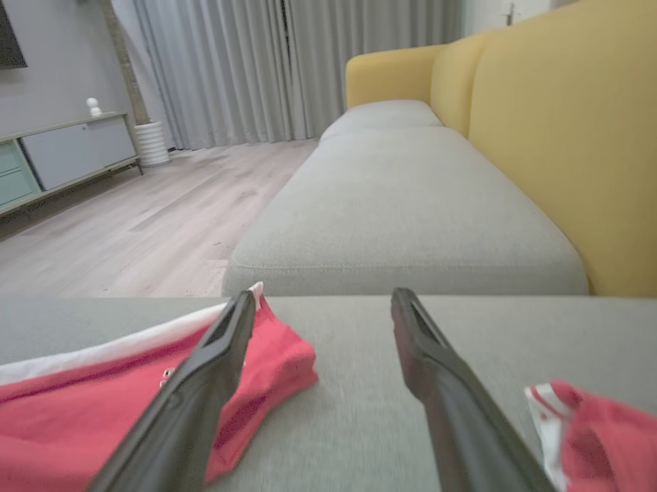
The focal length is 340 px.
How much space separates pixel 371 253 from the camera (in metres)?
0.497

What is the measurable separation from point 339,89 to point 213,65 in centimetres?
126.2

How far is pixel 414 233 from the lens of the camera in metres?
0.514

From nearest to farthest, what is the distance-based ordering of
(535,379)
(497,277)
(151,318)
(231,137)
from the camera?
1. (535,379)
2. (151,318)
3. (497,277)
4. (231,137)

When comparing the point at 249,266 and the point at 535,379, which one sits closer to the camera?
the point at 535,379

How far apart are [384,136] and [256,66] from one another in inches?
105.38

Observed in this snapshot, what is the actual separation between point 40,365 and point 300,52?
11.594ft

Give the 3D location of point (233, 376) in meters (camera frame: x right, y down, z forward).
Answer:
(-0.024, 0.033, 0.083)

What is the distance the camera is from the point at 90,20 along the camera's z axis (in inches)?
106.01

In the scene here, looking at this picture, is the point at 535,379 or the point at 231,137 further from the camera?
the point at 231,137

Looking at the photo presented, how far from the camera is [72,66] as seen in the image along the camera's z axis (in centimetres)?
251.0

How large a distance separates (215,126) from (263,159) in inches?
45.24

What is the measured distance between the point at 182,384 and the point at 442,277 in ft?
1.439

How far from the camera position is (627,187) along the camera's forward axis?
0.431 metres

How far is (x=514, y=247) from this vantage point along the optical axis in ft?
1.554

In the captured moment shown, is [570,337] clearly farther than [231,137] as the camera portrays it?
No

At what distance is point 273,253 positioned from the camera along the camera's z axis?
52.8cm

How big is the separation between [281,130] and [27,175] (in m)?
2.229

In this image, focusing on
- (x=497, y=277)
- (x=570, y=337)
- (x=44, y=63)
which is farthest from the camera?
(x=44, y=63)

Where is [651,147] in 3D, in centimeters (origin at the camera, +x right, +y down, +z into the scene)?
(37.4, -11.4, 39.6)

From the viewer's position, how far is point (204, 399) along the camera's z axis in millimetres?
69

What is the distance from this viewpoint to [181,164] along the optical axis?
305.3 centimetres

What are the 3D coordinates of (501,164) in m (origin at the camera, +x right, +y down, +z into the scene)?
(0.459, -0.217, 0.925)
